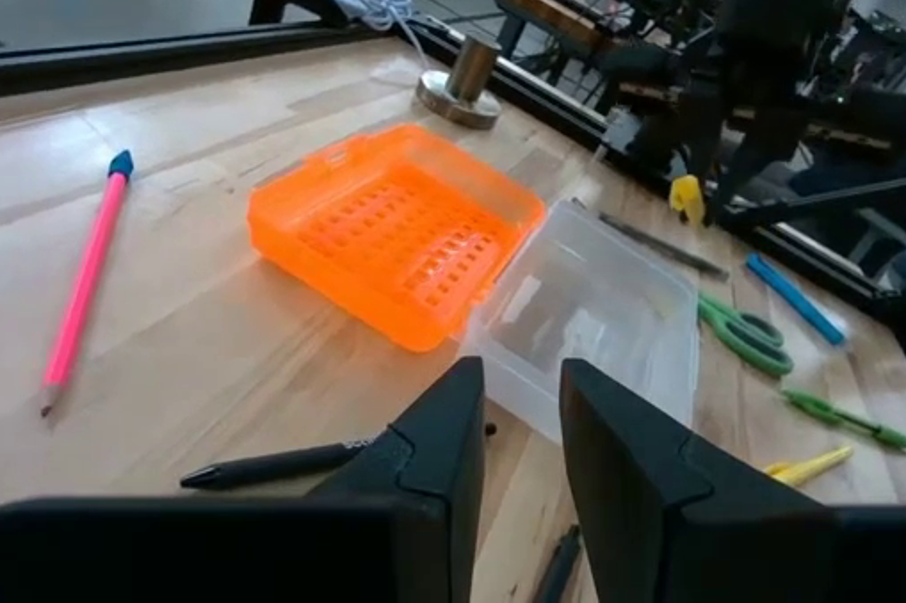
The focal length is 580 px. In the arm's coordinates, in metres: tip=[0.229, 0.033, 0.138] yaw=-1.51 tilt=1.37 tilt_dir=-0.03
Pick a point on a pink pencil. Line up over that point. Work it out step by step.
Pink pencil: pixel (68, 342)
Going straight down, the gripper lands: below the image
Offset right in the image ≈ -0.132 m
Offset up in the image ≈ 0.098 m
Image right, in the arm's axes = (cos(yaw), sin(yaw)) = (cos(-1.51), sin(-1.51)) = (0.061, -0.998)
Image up, in the arm's axes = (-sin(yaw), cos(yaw)) = (0.998, 0.061)
Move = offset right × image right + offset up × image up = -0.132 × (0.061, -0.998) + 0.098 × (0.998, 0.061) = (0.090, 0.138) m
New position = tip + move = (0.229, 0.033) + (0.090, 0.138) = (0.319, 0.171) m
Length of the move = √(0.090² + 0.138²) = 0.165 m
Lined up already (within 0.02 m)? 0.165 ≥ 0.02, so no
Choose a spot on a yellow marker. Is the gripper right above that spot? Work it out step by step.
Yellow marker: pixel (684, 196)
Going straight down, the gripper lands: below the image
Offset right in the image ≈ 0.139 m
Offset up in the image ≈ 0.256 m
Image right, in the arm's axes = (cos(yaw), sin(yaw)) = (cos(-1.51), sin(-1.51)) = (0.061, -0.998)
Image up, in the arm's axes = (-sin(yaw), cos(yaw)) = (0.998, 0.061)
Move = offset right × image right + offset up × image up = 0.139 × (0.061, -0.998) + 0.256 × (0.998, 0.061) = (0.264, -0.123) m
New position = tip + move = (0.229, 0.033) + (0.264, -0.123) = (0.493, -0.090) m
Length of the move = √(0.264² + (-0.123)²) = 0.291 m
Lined up (within 0.02 m)? 0.291 ≥ 0.02, so no
